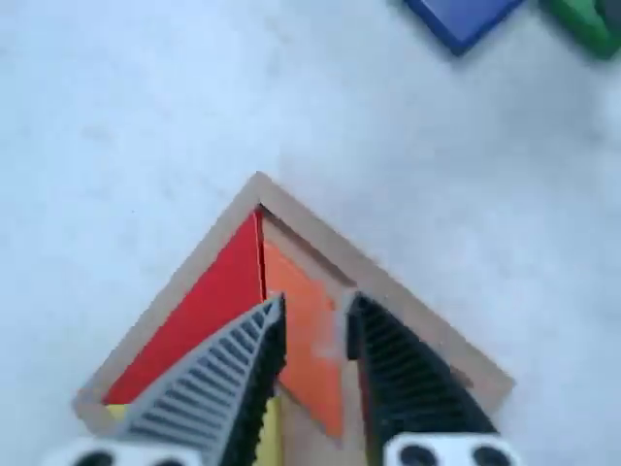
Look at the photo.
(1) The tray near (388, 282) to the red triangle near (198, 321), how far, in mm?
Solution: 73 mm.
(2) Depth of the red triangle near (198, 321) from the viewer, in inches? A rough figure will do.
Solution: 7 in.
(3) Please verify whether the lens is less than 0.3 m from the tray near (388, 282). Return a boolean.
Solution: True
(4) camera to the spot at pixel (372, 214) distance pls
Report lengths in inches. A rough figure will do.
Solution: 7 in.
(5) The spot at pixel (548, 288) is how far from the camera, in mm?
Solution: 155 mm.
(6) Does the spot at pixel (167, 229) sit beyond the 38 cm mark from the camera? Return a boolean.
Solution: False
